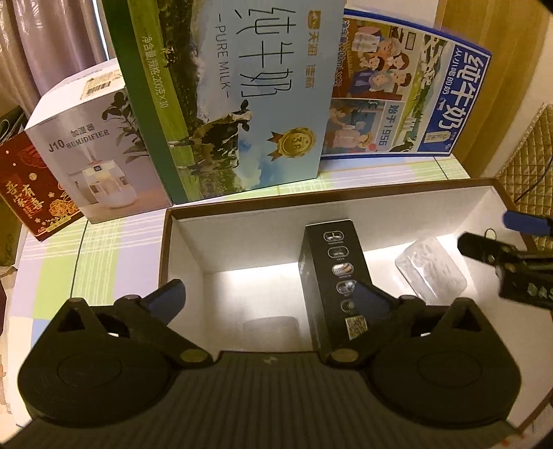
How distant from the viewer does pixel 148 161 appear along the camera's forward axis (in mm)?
261

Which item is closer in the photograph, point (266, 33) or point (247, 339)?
point (266, 33)

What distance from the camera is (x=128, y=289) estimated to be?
26.3 centimetres

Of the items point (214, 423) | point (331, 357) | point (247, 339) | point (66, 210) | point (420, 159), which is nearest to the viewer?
point (214, 423)

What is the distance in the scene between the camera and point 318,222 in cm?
22.0

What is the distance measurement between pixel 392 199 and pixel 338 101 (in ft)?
0.538

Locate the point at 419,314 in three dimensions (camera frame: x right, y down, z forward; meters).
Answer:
(0.055, 0.035, 0.078)

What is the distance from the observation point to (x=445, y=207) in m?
0.232

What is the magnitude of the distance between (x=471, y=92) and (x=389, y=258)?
1.014 feet

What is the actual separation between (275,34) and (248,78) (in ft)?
0.163

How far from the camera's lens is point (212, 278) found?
10.73 inches

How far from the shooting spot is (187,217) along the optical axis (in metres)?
0.193

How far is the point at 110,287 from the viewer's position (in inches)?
10.35

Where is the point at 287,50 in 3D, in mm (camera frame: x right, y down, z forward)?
(15, -152, 196)

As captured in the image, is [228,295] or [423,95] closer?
[228,295]

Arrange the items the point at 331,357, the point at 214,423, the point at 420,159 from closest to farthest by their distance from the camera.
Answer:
the point at 214,423 < the point at 331,357 < the point at 420,159

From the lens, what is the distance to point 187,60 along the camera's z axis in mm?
181

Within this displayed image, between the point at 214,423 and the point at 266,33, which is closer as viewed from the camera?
the point at 214,423

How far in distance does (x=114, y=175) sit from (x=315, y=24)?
0.872 ft

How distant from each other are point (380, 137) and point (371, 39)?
6.29 inches

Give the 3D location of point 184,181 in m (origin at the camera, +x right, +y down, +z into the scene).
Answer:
(-0.104, -0.046, 0.301)

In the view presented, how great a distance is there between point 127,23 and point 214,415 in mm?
238

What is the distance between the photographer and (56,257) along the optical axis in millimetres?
278
